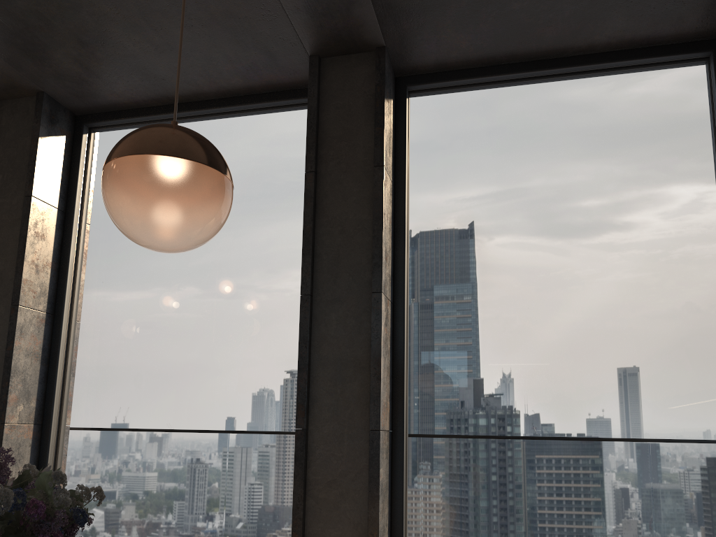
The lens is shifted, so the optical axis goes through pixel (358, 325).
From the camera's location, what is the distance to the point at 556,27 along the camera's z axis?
9.13 feet

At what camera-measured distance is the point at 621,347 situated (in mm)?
2728

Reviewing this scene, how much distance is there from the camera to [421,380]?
2.91 meters

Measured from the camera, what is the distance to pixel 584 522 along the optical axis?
2.64 meters

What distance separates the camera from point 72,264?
3492 millimetres

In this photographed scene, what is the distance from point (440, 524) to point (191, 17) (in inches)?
99.8

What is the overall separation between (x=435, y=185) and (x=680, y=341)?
133cm

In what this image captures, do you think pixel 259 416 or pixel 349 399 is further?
pixel 259 416

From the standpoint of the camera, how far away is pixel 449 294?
2954 mm

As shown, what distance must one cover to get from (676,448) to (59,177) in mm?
3439

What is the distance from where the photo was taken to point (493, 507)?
2.74m

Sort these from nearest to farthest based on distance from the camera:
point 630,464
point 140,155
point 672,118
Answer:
1. point 140,155
2. point 630,464
3. point 672,118

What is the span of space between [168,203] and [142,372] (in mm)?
2399

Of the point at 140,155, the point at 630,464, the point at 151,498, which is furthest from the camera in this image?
the point at 151,498

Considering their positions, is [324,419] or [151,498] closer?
[324,419]

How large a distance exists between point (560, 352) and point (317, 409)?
112cm

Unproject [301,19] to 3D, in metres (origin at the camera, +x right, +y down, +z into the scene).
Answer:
(-0.25, -1.37, 2.76)

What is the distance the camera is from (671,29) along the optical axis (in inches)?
109

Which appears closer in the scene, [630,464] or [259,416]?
[630,464]

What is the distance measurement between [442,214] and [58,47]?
6.69 ft

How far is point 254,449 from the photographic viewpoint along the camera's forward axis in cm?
305

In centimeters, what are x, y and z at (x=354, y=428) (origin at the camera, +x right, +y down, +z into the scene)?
(-2, 45, 268)

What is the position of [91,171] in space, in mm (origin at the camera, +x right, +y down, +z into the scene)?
(-1546, -892, 3589)
